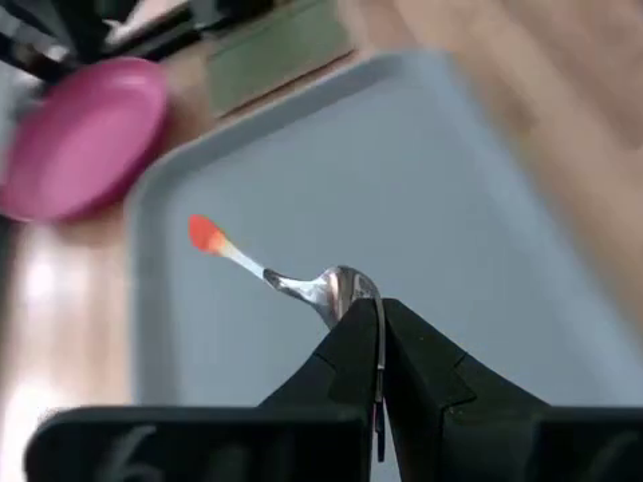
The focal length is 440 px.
**Question:** Which lies at a shorter distance from the camera: point (83, 340) or point (229, 28)?
**Answer:** Point (83, 340)

**Question:** how far away is point (415, 458) from the camera in this shot
A rough figure will do. Don't use digits.
**Answer:** Three inches

**Question:** Where along the depth axis is point (541, 121), counting from the camera? A rough figure will do. Don't use digits.
**Answer:** Fourteen inches

**Question:** the depth at point (440, 46)? A rough figure will do. Don't use digits.
**Answer:** Eighteen inches

**Question:** Could you estimate how far point (55, 114) is from the camera? A rough figure will do. Don't use digits.
**Answer:** Twenty-four inches

**Question:** How far from the camera would you say point (516, 240) is? A rough figure will do. Don't use digits.
**Answer:** Thirteen inches

